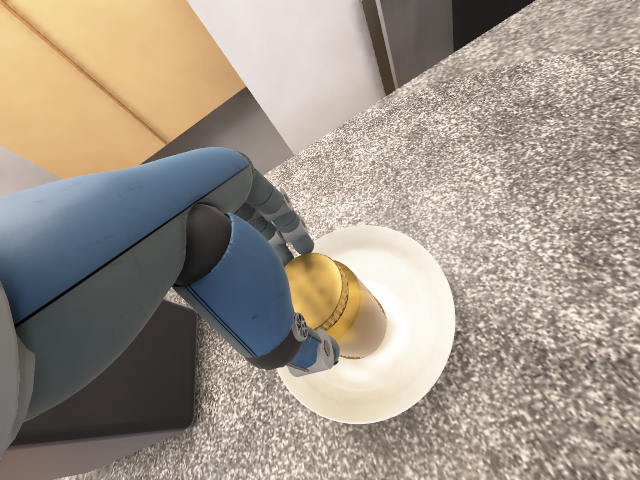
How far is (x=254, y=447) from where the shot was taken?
36.8 centimetres

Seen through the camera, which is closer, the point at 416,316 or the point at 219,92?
the point at 416,316

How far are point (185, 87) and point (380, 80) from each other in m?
0.797

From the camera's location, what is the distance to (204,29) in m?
0.941

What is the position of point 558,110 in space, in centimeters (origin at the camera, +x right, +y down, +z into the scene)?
(39.0, -21.2, 41.4)

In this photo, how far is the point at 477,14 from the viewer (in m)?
1.131

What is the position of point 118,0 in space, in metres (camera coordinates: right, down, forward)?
(-0.663, -0.788, 0.832)

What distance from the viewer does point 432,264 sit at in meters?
0.328

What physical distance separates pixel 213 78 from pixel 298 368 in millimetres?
1248

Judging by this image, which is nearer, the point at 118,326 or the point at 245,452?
the point at 118,326

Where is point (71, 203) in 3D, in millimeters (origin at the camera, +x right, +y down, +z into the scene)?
(-70, -10, 71)

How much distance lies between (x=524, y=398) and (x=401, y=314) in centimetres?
15.0

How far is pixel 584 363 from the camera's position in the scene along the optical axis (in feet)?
0.867

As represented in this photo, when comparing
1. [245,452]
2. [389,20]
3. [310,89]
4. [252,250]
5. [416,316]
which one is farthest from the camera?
[389,20]

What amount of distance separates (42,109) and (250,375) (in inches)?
52.53

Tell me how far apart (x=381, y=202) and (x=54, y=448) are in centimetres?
55.8

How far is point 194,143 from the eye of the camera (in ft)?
5.220

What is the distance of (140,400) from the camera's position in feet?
1.197

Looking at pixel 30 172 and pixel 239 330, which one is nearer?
pixel 239 330

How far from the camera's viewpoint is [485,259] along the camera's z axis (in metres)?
0.354

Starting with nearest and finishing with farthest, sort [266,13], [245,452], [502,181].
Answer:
1. [245,452]
2. [502,181]
3. [266,13]

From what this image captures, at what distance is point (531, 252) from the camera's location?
33.3 centimetres

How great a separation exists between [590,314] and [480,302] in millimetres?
103
